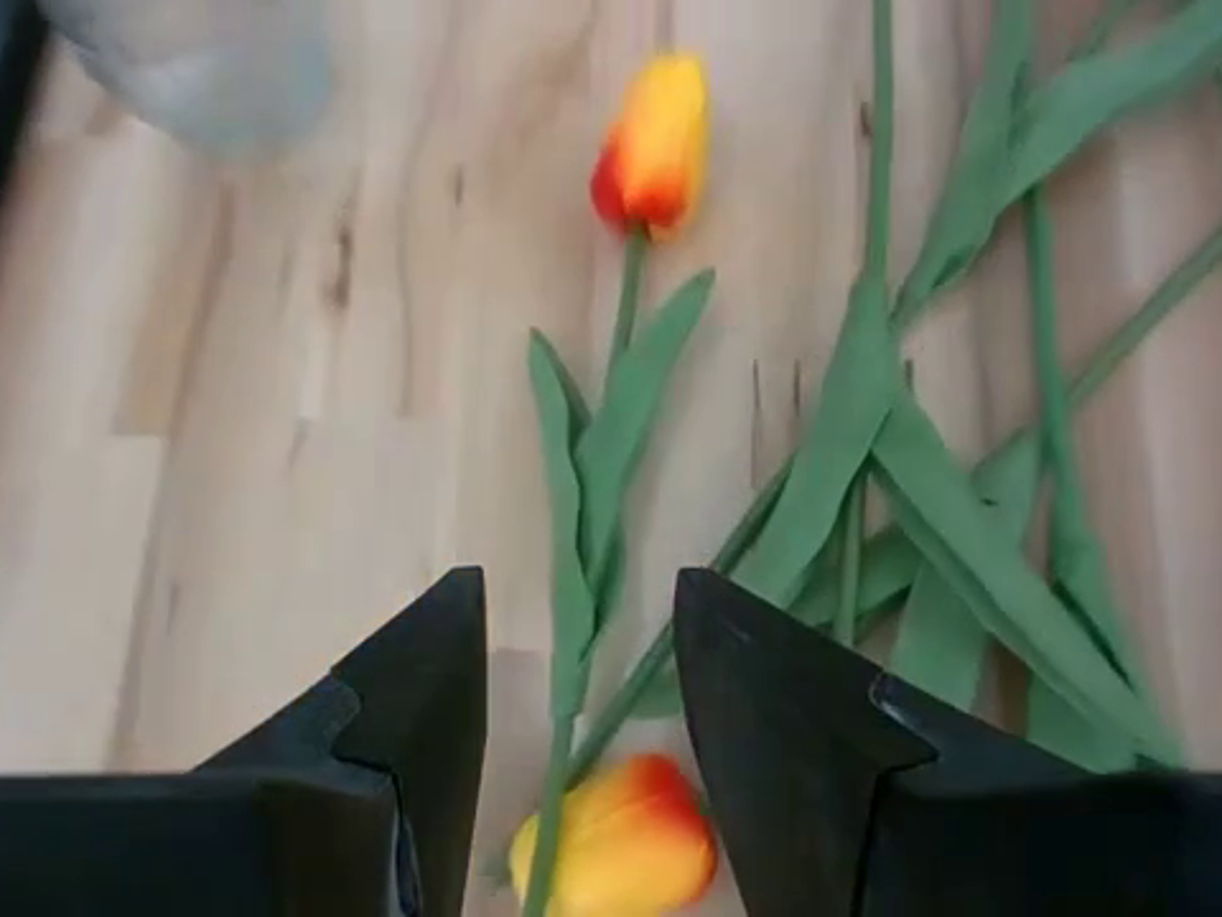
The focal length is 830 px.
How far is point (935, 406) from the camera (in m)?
0.197
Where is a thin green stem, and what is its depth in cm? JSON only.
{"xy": [543, 857], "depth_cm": 17.6}
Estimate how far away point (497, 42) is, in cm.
26.3
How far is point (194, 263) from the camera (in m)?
0.271
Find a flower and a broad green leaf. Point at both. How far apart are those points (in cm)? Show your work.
Flower: at (653, 161), depth: about 21.6 cm
Broad green leaf: at (574, 597), depth: about 20.8 cm
Gap in the image plane: about 11.5 cm
Depth gap = 21.6 - 20.8 = 0.8 cm
Total distance = sqrt(gap in the image plane^2 + depth gap^2) = sqrt(11.5^2 + 0.8^2) = 11.5 cm
